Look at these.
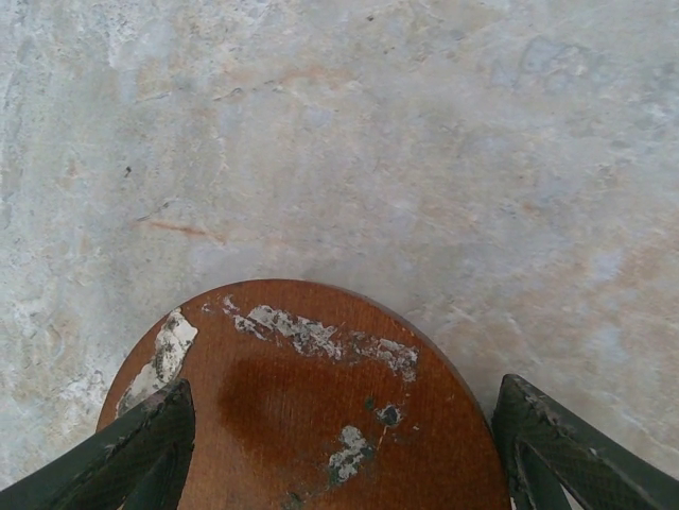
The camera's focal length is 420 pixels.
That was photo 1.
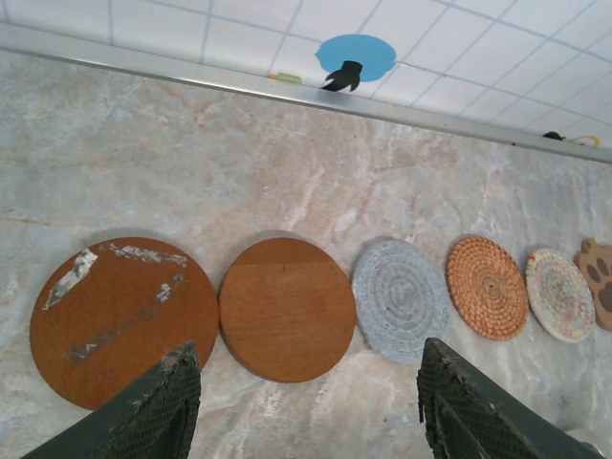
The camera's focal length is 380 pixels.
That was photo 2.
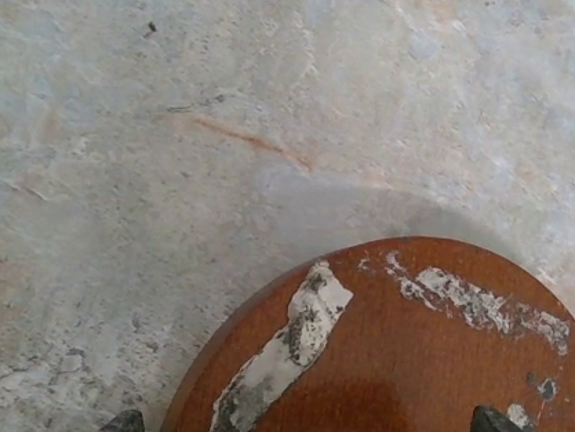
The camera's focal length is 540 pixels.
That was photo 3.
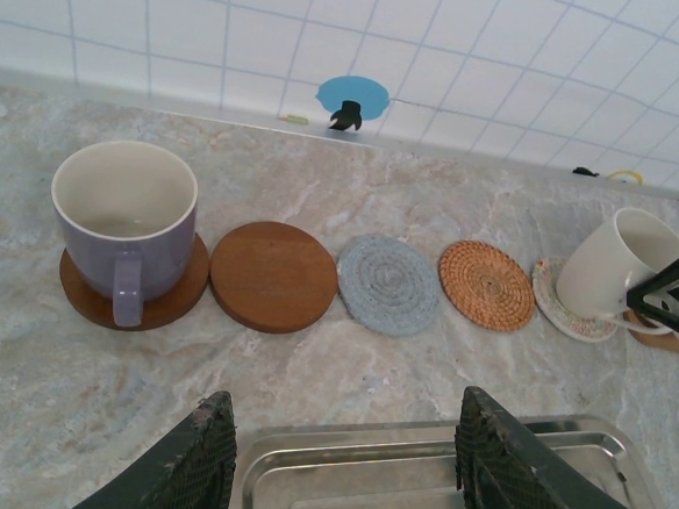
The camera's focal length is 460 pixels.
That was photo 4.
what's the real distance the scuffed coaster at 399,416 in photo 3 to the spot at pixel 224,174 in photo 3 ~0.059 meters
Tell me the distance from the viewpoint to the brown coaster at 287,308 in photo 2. It's about 0.280 meters away.
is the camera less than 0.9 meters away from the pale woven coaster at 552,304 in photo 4 Yes.
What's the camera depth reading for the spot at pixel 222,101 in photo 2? Looks like 0.339 meters.
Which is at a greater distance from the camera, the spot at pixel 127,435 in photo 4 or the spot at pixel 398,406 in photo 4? The spot at pixel 398,406 in photo 4.
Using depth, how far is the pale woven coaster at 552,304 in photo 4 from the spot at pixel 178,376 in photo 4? roughly 0.367 meters
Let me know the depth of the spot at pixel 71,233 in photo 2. That's 0.250 meters.
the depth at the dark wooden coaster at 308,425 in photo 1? Roughly 0.094 meters from the viewpoint.
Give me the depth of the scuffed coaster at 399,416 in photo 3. Approximately 0.101 meters.
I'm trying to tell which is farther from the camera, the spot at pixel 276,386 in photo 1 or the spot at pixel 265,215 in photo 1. I think the spot at pixel 265,215 in photo 1.
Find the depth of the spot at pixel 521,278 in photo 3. The spot at pixel 521,278 in photo 3 sits about 0.116 meters away.
